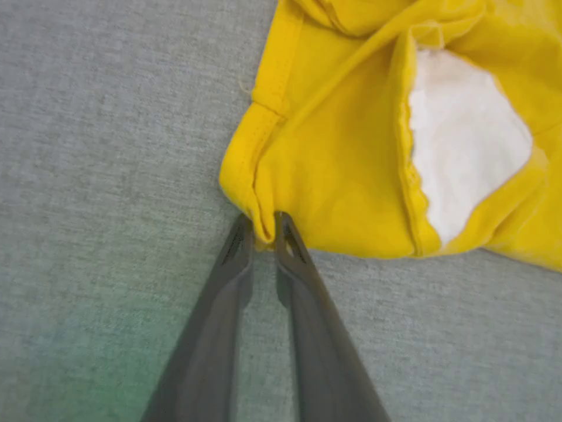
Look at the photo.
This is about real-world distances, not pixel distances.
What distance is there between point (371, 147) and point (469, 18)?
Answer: 2.5 in
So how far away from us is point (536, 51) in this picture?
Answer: 4.6 in
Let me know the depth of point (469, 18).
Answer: 4.3 in
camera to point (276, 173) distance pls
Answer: 4.1 in
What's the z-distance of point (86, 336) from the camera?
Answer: 3.4 in
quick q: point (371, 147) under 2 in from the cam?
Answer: no
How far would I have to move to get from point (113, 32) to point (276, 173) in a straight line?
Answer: 3.2 in
